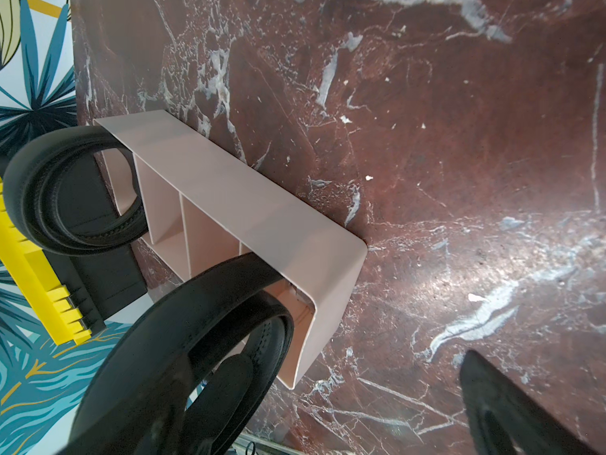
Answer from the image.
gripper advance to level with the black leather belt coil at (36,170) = 14.2 cm.
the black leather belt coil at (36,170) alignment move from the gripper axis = 23.1 cm left and 1.7 cm up.
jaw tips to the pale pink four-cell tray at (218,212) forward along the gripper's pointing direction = 11.6 cm.
